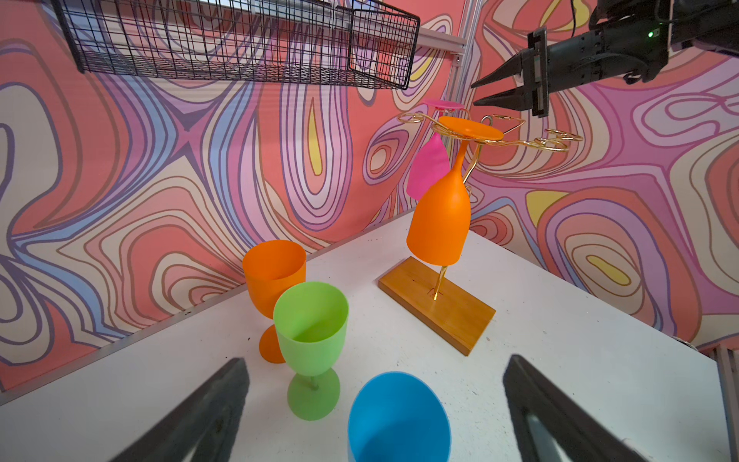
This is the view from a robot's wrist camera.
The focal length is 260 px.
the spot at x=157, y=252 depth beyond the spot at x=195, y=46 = 6.6 cm
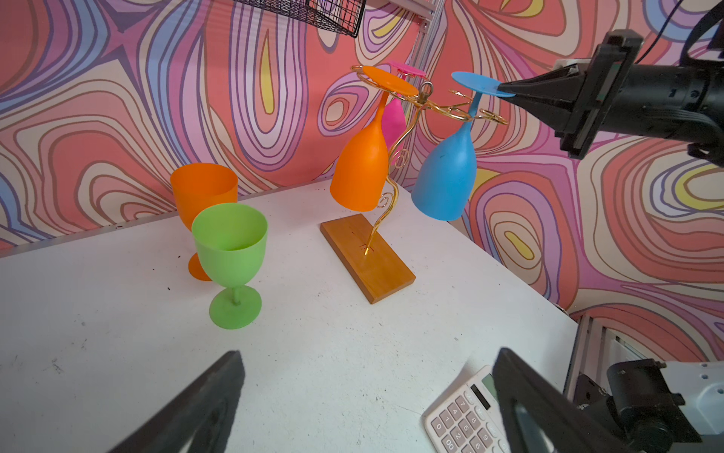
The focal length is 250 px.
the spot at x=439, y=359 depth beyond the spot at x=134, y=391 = 13.7 cm
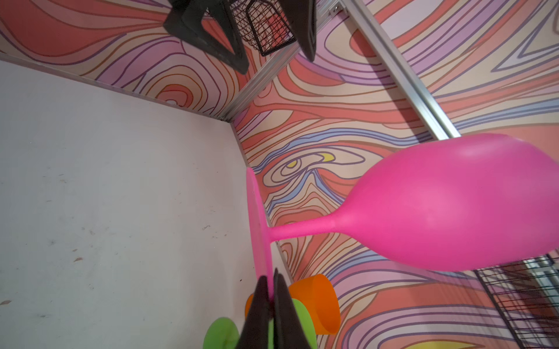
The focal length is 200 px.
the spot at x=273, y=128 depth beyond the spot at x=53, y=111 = 31.1 cm
